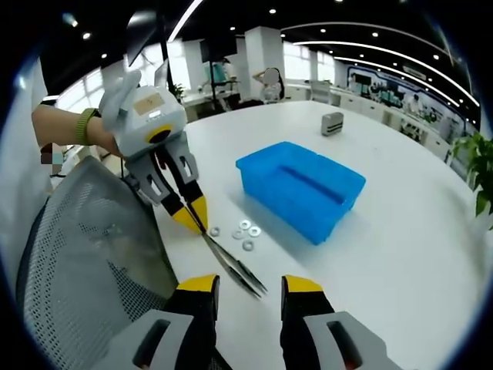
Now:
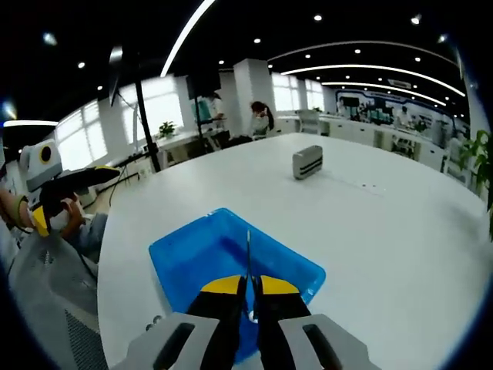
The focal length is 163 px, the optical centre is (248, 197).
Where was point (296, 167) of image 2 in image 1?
[324, 126]
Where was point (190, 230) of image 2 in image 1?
[265, 154]
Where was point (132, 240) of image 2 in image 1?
hidden
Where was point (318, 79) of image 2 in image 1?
[331, 52]
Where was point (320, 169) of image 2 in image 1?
[340, 131]
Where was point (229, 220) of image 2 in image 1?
[292, 151]
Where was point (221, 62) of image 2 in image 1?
[232, 28]
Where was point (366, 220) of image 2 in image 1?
[378, 170]
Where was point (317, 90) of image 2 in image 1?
[329, 63]
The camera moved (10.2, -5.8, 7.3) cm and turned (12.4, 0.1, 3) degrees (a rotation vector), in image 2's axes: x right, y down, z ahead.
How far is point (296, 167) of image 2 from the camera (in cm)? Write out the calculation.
In image 1: (324, 126)
Lens distortion: too large to triangulate
Estimated depth ≈ 38.8 cm
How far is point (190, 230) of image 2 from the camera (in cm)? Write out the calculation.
In image 1: (265, 154)
Lens distortion: small
With the camera's turn undone = (265, 154) rotated by (-12.4, -0.1, -3) degrees = (263, 189)
Shift in x = 263 − 190 = 73 px
Pixels from centre = 263 − 248 = 15 px
Depth = (focal length × move right − pixels from centre × move ahead) / shift = (163 × 10.2 − 15 × 7.3) / 73 = (1662.6 − 109.5) / 73 = 1553.1 / 73 = 21.3 cm
